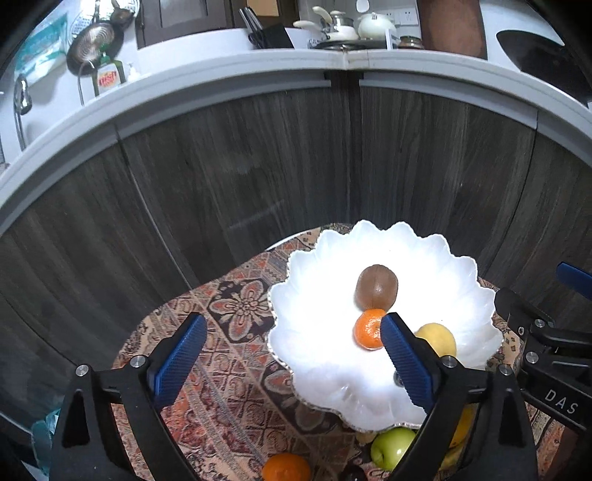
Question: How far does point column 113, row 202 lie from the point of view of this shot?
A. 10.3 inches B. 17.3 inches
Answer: A

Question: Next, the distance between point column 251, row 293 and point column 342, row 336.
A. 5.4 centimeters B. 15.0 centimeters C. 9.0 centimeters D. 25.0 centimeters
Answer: B

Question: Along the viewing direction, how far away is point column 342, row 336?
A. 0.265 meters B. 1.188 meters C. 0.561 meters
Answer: A

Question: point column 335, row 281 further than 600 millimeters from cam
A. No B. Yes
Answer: A

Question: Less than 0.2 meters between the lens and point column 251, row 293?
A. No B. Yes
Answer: A

